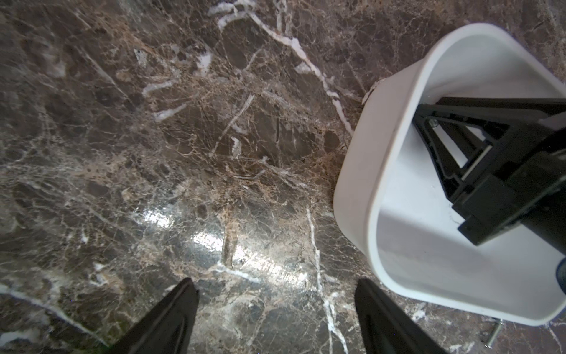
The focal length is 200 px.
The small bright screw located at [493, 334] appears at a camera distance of 10.6 inches.
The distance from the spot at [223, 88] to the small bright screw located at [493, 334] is 17.4 inches.
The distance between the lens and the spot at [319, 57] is 6.3 inches.
